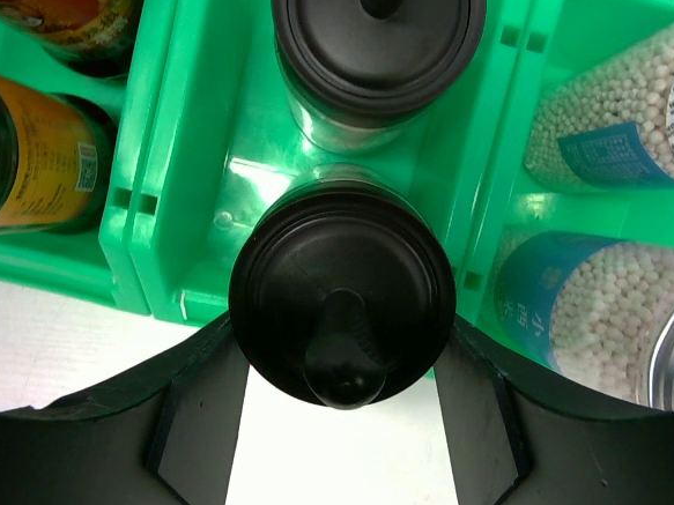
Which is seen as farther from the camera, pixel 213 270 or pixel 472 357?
pixel 213 270

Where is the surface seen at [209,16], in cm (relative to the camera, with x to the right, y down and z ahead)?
(-4.5, -8.3, 16.0)

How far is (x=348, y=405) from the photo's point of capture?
0.087m

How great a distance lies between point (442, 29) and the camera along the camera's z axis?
12.4 cm

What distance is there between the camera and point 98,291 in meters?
0.204

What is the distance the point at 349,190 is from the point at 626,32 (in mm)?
151

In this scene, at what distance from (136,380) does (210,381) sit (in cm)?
1.9

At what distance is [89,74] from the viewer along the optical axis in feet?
0.687

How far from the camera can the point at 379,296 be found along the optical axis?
0.115 meters

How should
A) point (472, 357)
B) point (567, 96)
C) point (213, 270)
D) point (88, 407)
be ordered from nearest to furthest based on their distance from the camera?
point (88, 407), point (472, 357), point (567, 96), point (213, 270)

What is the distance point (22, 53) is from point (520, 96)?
0.758 ft

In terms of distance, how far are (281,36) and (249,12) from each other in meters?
0.105

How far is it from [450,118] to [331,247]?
0.109 metres

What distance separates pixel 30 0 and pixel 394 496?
28.2cm

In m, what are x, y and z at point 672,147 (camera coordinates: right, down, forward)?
(0.107, -0.034, 0.143)

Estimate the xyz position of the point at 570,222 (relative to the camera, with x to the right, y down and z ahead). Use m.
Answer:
(0.128, -0.016, 0.248)

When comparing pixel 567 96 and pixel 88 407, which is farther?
pixel 567 96

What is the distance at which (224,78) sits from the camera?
0.198m

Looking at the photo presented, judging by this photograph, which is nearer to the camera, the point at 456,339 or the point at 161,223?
the point at 456,339

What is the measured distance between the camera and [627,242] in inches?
6.17

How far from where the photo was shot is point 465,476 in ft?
0.336

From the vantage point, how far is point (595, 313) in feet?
0.457

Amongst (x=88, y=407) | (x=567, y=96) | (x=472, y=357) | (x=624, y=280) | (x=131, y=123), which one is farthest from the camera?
(x=567, y=96)
